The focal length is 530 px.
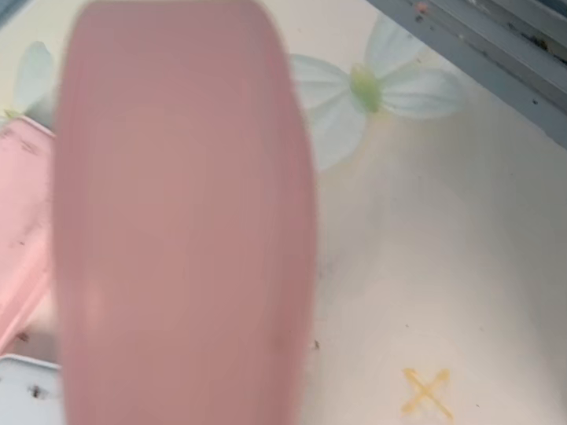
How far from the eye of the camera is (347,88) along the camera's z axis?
1.050ft

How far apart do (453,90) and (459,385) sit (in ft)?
0.463

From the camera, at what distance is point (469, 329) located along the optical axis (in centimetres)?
25.7

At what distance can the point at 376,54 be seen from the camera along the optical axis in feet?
1.065

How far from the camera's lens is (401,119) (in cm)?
30.6

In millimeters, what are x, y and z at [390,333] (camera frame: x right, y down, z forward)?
(47, 54, 262)

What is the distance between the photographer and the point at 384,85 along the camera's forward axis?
0.315 m

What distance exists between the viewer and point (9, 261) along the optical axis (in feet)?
0.928

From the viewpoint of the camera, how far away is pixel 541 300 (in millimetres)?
257

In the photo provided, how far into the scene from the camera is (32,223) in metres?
0.291

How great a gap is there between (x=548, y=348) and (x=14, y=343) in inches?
10.88

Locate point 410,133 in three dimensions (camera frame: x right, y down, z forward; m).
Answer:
(0.062, -0.036, 0.301)

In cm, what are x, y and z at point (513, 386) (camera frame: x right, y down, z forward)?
(9.4, 7.0, 24.5)

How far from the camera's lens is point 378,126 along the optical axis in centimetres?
30.6
